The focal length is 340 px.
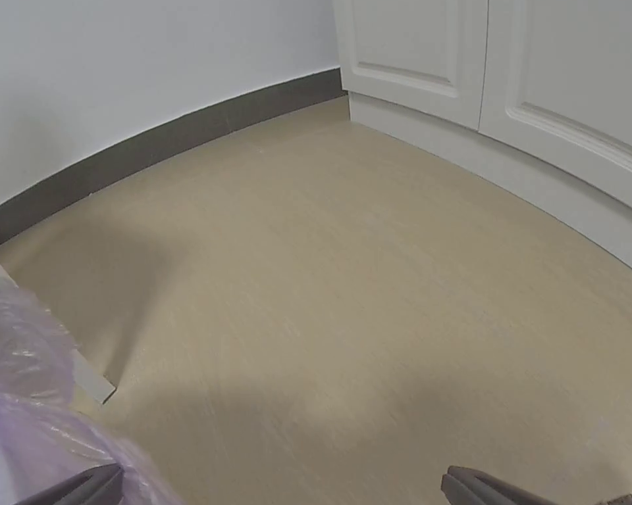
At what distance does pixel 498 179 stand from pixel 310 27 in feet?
2.268

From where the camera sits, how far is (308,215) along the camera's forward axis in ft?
1.878

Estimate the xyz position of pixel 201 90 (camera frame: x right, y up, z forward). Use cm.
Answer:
(-29.3, 43.7, 84.1)

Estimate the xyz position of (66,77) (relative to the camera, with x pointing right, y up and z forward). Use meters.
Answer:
(-0.563, 0.433, 0.636)

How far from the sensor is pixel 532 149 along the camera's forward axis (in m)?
0.483

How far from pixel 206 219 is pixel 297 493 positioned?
0.485m

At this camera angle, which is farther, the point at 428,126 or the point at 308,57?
the point at 308,57

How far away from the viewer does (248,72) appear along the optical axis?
886mm

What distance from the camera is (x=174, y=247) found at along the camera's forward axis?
0.550 m

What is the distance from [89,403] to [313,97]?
0.998 meters

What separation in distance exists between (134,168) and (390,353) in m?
0.814

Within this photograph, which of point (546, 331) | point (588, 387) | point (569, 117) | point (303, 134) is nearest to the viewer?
point (588, 387)

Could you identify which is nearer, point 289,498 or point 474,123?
point 289,498

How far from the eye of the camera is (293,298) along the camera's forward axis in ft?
1.417

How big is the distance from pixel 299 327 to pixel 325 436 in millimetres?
136

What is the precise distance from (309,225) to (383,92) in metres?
0.387

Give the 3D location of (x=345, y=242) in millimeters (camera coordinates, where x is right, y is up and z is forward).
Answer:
(43, 16, 507)

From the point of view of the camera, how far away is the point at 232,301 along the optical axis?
0.437 m

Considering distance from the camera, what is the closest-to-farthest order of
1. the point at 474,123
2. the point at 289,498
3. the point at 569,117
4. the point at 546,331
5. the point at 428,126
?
1. the point at 289,498
2. the point at 546,331
3. the point at 569,117
4. the point at 474,123
5. the point at 428,126

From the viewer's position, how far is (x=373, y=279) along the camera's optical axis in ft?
1.451

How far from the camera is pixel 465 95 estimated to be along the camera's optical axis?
21.74 inches

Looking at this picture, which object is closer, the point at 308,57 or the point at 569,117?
the point at 569,117

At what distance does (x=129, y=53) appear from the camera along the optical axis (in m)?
0.696
